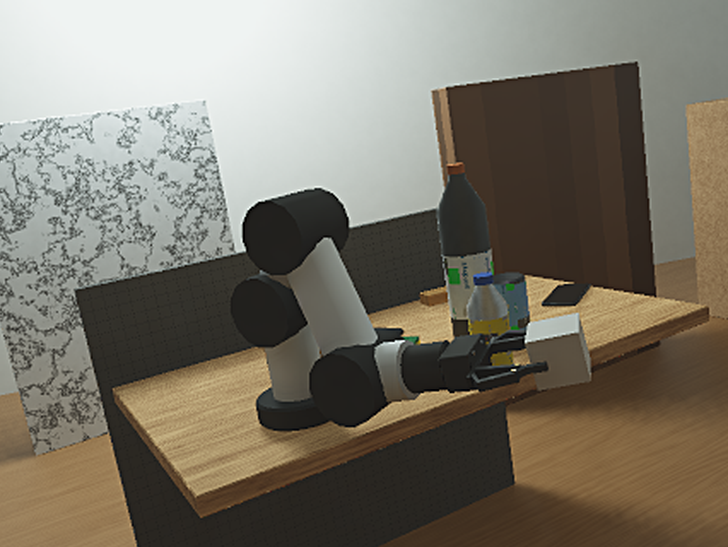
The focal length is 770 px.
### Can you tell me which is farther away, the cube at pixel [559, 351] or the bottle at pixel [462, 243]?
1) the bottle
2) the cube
1

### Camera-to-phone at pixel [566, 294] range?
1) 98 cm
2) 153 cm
2

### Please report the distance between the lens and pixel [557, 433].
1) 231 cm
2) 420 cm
1

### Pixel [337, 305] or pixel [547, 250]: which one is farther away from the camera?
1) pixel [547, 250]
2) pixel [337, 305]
1

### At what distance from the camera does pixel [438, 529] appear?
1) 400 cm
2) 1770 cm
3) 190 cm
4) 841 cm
3

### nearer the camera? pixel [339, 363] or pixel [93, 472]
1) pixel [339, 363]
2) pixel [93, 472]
1

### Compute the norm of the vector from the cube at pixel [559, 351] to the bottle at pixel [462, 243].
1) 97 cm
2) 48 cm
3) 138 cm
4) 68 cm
2

